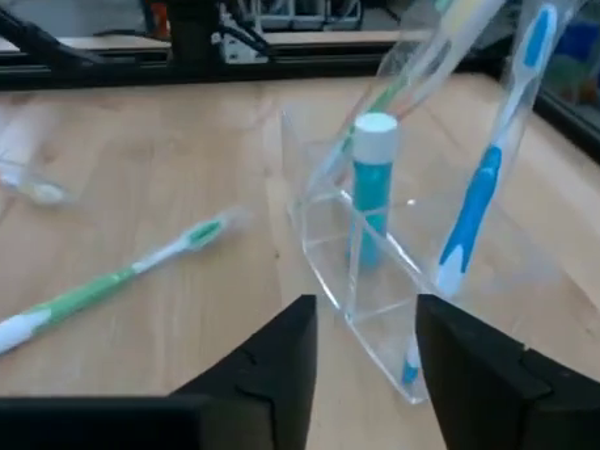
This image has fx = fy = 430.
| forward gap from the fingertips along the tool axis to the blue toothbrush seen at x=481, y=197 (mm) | 94 |
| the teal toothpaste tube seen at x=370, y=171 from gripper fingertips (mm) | 130 |
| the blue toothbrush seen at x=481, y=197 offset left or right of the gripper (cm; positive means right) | 6.1 |
